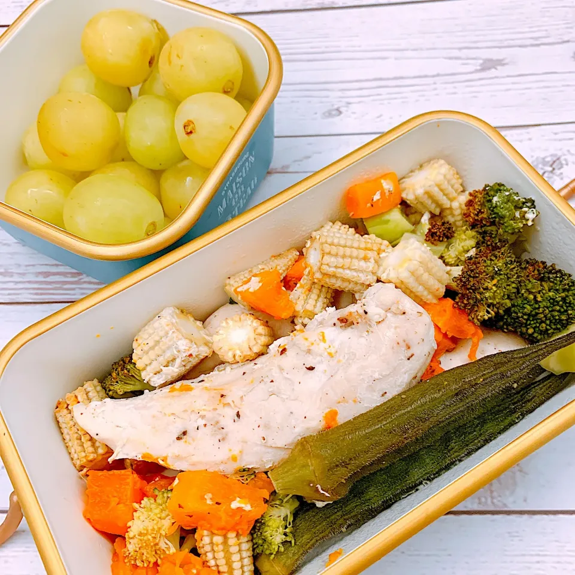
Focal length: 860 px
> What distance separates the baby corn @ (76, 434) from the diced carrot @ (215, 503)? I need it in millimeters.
Roughly 49 mm in a straight line.
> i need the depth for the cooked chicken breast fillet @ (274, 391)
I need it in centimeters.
I'd say 26.2 cm.
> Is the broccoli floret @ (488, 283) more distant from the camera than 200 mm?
yes
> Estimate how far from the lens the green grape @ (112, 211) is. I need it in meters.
Looks like 0.271 m.
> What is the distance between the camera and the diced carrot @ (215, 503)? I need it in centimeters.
25.1 cm or so.
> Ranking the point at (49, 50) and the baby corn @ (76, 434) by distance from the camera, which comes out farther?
The point at (49, 50).
